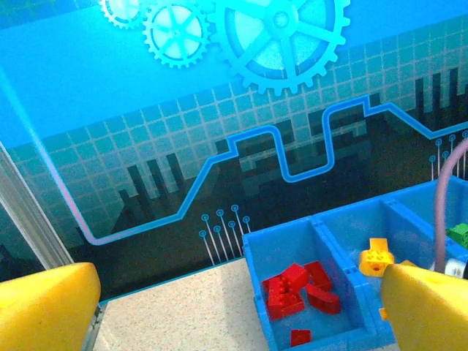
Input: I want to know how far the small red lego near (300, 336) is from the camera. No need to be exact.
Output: approximately 45 cm
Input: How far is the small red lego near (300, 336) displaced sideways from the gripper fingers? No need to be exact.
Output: right 10 cm
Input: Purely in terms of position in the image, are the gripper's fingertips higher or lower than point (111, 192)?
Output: lower
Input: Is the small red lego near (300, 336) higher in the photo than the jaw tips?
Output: no
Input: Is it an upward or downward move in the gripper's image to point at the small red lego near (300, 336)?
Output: down
